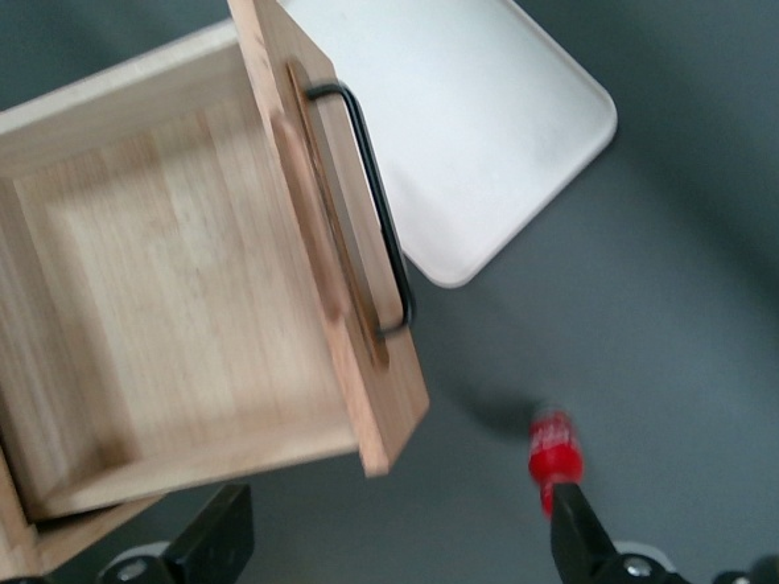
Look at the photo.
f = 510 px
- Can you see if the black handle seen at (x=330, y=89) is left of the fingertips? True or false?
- True
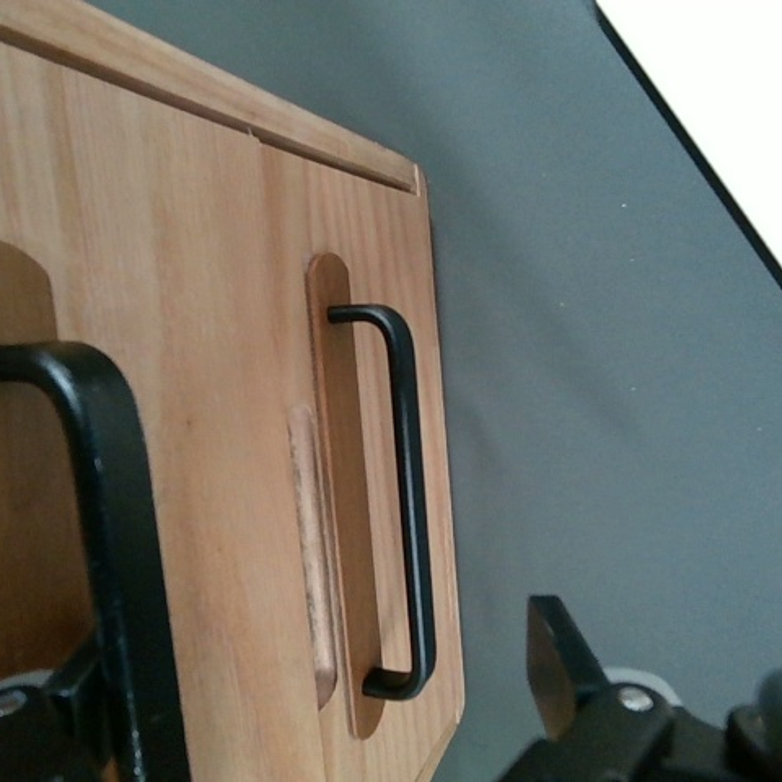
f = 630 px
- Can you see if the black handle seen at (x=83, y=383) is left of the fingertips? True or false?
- True
